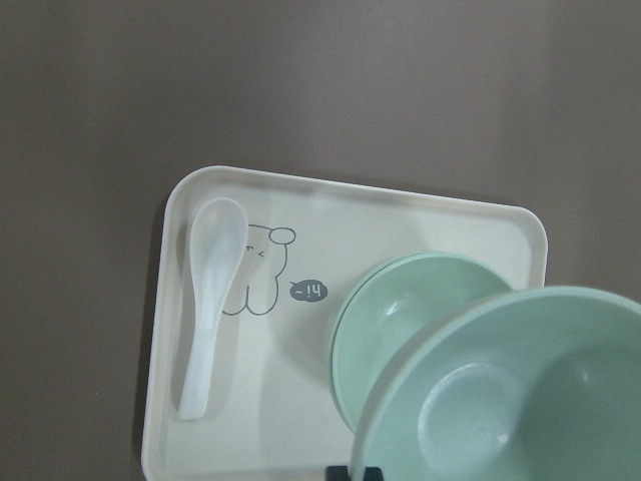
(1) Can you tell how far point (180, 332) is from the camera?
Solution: approximately 308 mm
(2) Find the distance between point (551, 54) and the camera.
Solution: approximately 409 mm
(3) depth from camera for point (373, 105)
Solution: approximately 352 mm
